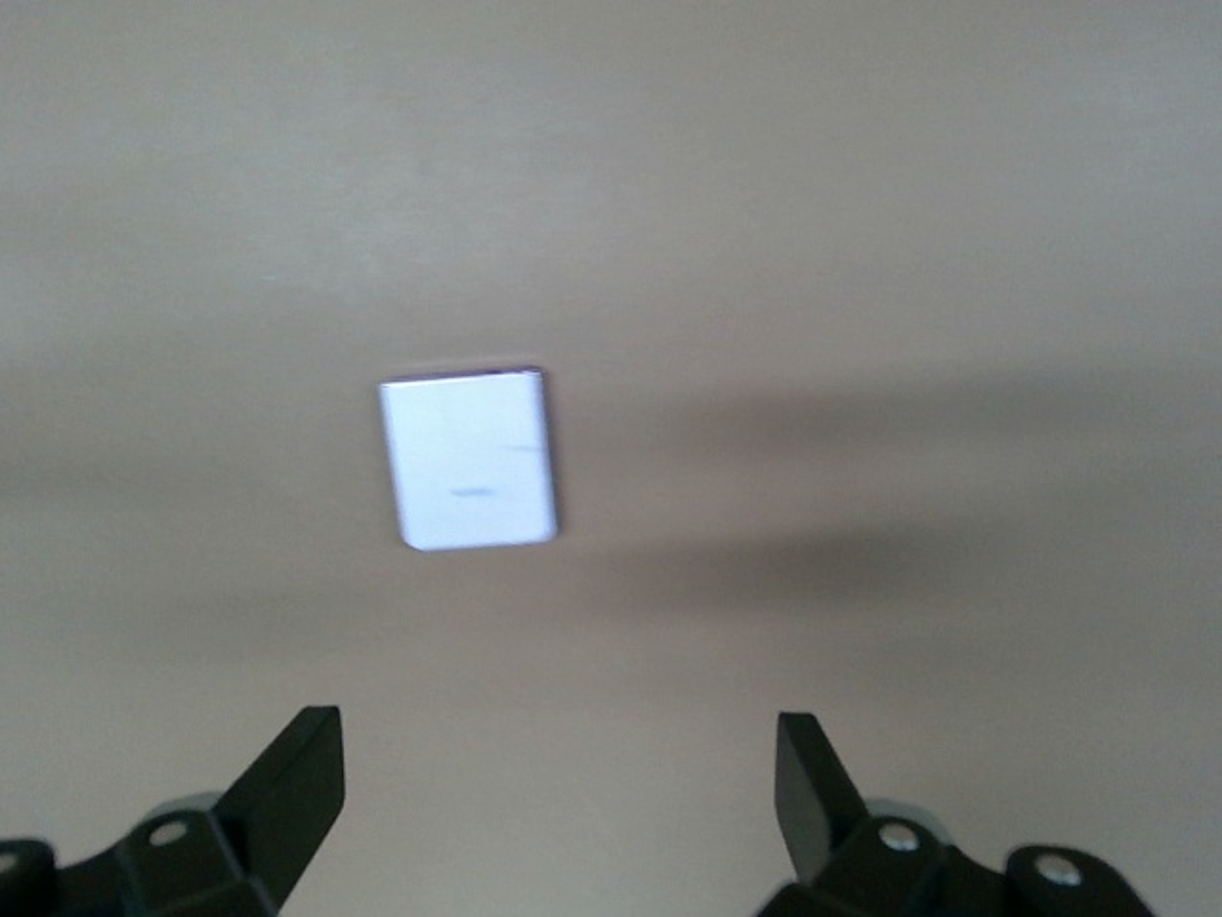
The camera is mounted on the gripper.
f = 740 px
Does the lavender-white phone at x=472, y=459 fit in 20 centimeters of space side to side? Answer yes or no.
yes
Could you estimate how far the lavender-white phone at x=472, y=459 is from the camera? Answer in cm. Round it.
36
